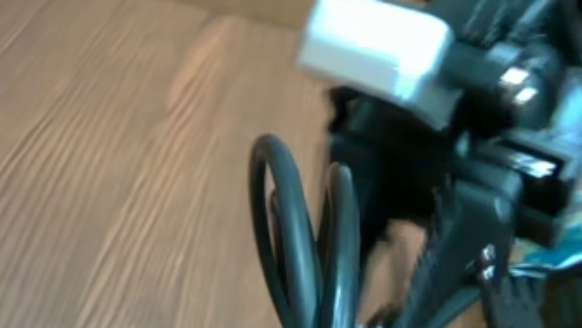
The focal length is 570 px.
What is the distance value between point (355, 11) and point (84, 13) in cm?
71.8

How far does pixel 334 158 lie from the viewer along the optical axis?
0.217 metres

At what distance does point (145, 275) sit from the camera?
1.671ft

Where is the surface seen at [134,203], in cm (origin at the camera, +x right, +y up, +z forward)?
(-15.2, -3.9, 56.7)

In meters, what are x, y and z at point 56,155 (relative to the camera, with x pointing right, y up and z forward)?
(-0.238, 0.009, 0.593)

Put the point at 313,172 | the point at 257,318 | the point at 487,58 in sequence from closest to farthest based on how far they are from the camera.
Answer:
the point at 487,58, the point at 257,318, the point at 313,172

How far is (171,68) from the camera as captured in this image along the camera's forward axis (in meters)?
0.737

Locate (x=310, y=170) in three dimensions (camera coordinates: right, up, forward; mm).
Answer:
(23, -8, 648)

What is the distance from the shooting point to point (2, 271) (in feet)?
1.601

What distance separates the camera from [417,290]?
0.190 m

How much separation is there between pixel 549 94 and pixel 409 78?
0.088 m

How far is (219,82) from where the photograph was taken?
735 millimetres

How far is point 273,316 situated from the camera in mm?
501

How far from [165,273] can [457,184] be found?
375 mm

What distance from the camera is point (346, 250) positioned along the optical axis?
0.085m

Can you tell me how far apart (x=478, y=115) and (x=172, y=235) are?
16.28 inches

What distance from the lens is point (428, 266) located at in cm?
19.0

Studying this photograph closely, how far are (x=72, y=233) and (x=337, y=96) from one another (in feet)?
1.250

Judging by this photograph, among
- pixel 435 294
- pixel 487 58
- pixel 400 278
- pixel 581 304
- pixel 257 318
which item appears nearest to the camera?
pixel 487 58

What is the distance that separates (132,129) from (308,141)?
20.1 cm

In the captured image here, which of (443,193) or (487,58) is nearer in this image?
(487,58)

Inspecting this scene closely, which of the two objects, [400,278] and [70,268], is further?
[400,278]

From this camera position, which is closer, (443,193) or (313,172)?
(443,193)
